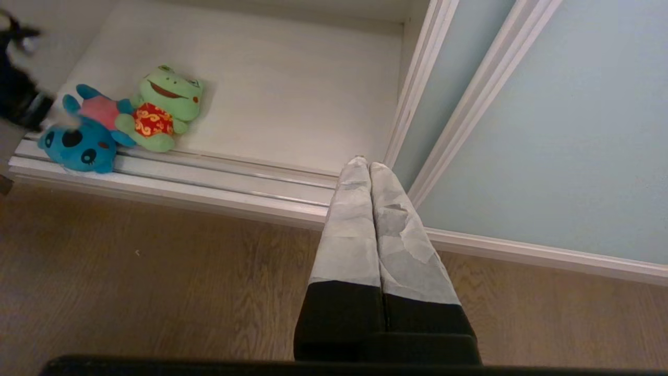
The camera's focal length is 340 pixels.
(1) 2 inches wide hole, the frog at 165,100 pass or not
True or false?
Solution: False
